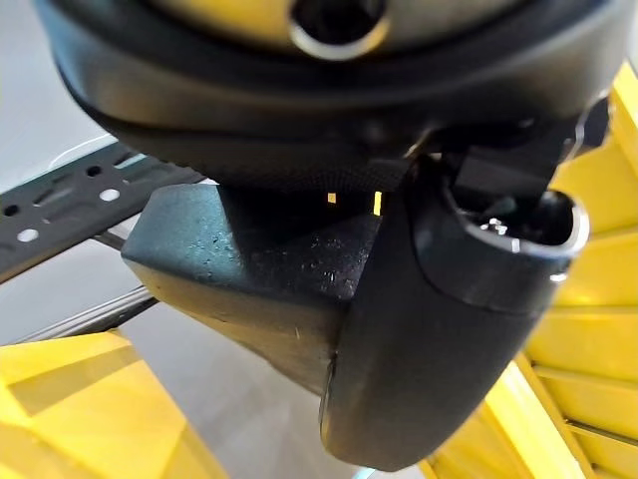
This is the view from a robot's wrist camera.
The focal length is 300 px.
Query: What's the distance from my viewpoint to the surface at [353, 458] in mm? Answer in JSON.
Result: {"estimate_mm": 98}
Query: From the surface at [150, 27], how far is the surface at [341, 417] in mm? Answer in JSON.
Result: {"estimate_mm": 96}
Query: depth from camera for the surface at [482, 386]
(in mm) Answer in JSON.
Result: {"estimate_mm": 71}
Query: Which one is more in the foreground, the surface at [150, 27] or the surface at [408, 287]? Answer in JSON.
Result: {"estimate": "surface at [150, 27]"}
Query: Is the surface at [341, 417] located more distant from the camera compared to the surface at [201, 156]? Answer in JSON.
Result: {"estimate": true}
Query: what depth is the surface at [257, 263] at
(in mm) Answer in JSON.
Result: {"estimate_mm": 77}
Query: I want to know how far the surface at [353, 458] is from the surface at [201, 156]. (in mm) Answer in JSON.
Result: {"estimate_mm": 99}
